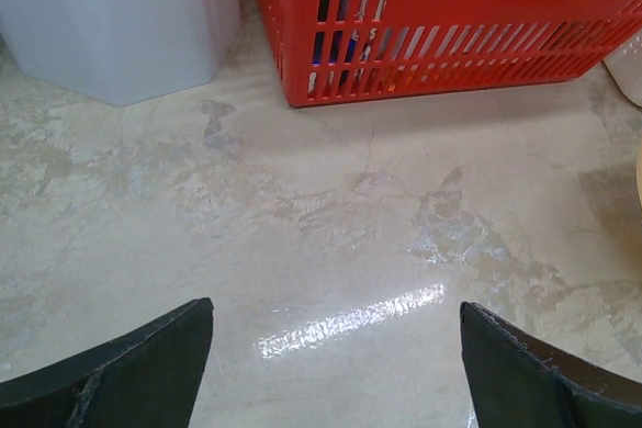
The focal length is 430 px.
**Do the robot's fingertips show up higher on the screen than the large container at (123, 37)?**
No.

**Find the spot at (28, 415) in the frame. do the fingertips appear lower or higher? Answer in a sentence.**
The fingertips are higher in the frame.

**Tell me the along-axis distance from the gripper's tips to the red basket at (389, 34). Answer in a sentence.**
Along the gripper's pointing direction, the red basket lies ahead of the fingertips by 28.7 centimetres.

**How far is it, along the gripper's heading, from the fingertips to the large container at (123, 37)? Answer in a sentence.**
Along the tool axis, the large container at (123, 37) sits beyond the tool tip by 26.0 centimetres.

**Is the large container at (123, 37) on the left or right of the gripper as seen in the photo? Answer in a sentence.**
Measured against the claw, the large container at (123, 37) lies left.

